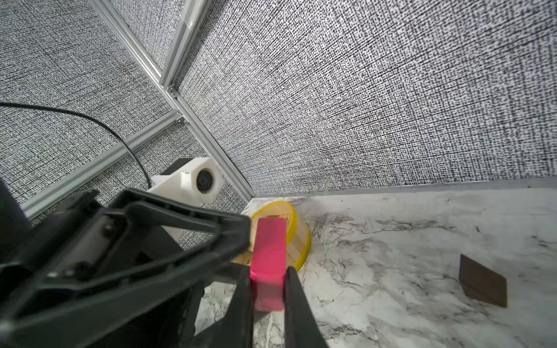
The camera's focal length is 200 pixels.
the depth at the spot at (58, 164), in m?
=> 0.501
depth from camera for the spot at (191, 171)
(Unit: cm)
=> 16.6
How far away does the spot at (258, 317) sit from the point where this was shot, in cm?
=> 33.2
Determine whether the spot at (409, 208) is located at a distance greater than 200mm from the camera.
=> yes
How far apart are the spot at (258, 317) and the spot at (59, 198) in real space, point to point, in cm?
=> 55.2
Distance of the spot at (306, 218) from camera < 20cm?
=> no
